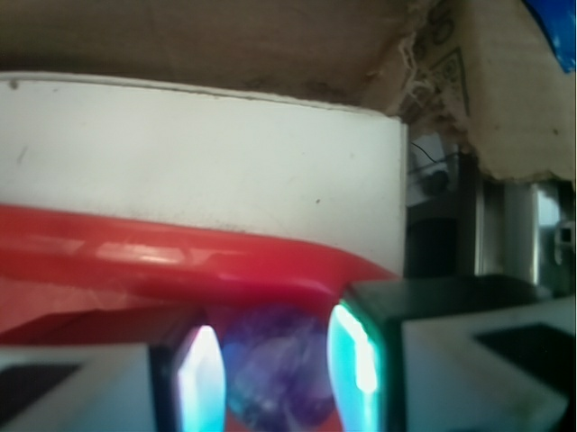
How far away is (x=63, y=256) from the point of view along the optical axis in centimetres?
6.3

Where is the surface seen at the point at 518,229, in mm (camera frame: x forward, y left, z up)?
(75, -65, -2)

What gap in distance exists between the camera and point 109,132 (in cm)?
8.6

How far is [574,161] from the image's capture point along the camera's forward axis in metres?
0.071

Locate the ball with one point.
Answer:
[275, 373]

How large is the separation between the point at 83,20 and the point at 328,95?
0.262 ft

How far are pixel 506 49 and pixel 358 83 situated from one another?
44mm

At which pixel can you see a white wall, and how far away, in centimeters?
(199,153), 8.7 centimeters

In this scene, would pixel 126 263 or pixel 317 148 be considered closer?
pixel 126 263

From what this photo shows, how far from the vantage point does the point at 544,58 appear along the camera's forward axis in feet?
0.258

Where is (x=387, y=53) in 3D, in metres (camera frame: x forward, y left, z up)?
(0.087, -0.034, 0.050)

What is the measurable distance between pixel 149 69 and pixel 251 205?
2.30 inches

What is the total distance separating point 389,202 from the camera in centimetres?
8.9

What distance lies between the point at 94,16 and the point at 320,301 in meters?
0.102

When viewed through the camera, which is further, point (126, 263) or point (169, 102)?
point (169, 102)

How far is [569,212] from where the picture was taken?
0.071 metres

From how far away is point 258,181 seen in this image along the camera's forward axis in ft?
0.287

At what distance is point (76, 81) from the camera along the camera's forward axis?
0.286 feet
